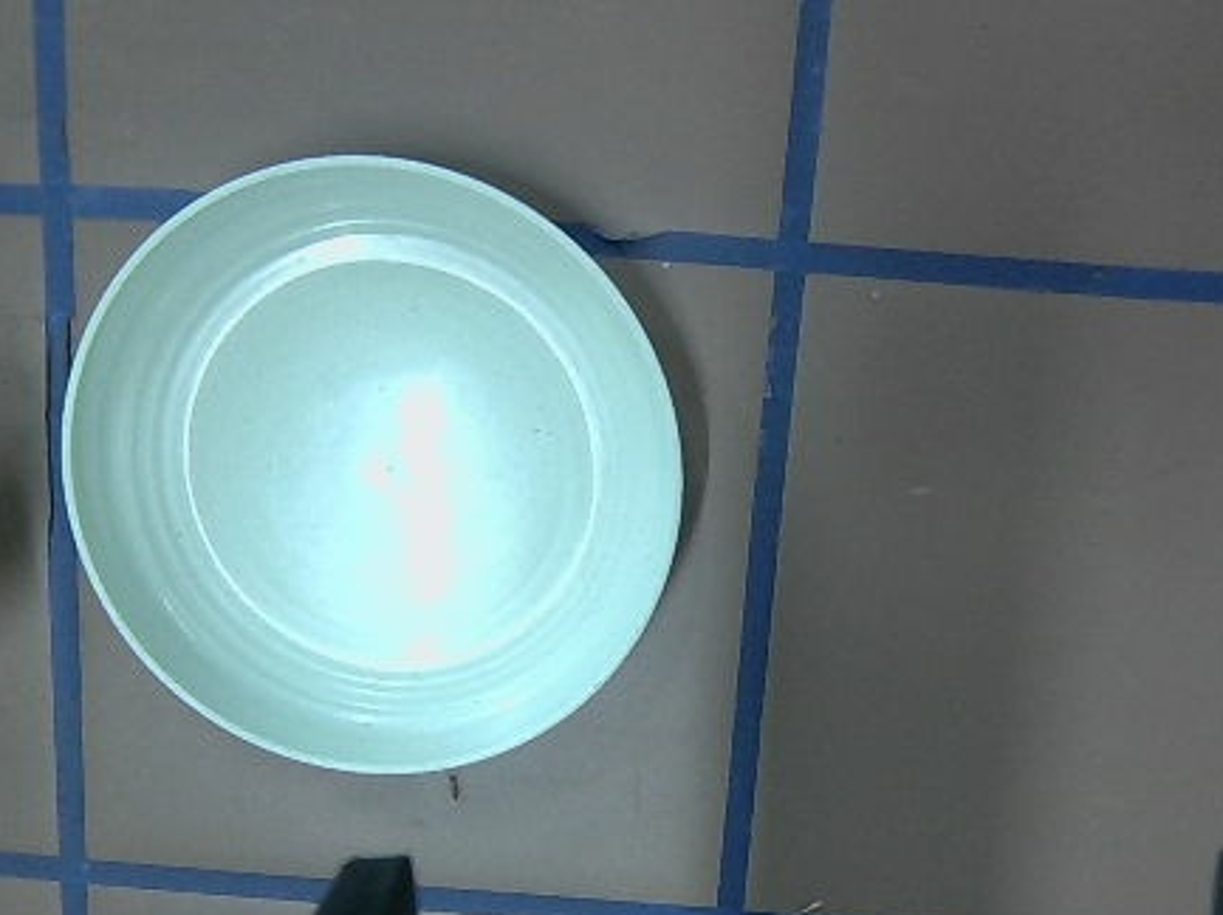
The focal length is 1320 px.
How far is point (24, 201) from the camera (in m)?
0.428
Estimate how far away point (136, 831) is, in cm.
47.7
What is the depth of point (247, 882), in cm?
48.1
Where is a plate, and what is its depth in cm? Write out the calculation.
Location: (371, 458)
Endpoints: (63, 463), (679, 463)
Span in pixels = 679 − 63 = 616 px
Physical span ≈ 19.7 cm
Depth = focal length × physical span ÷ span in pixels = 1320 × 19.7 ÷ 616 = 42.2 cm
